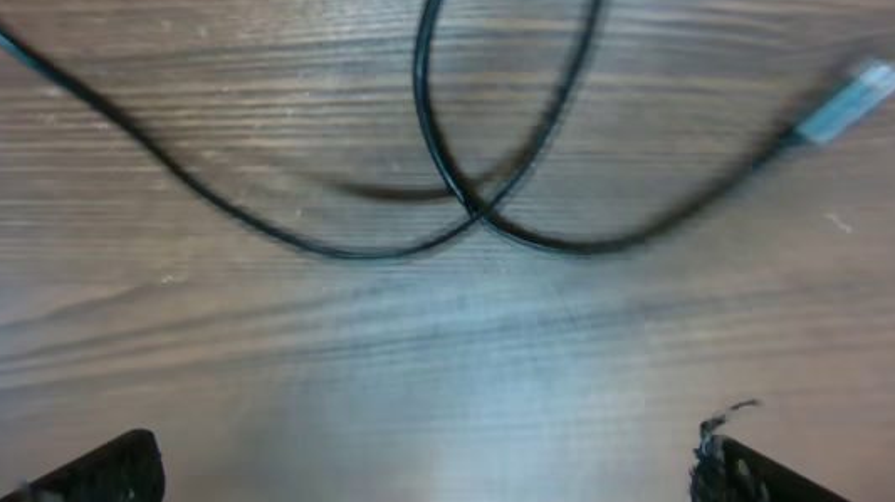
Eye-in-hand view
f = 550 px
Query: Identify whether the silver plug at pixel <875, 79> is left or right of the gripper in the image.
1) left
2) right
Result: 2
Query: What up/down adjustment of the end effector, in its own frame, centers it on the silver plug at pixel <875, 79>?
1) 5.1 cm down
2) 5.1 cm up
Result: 2
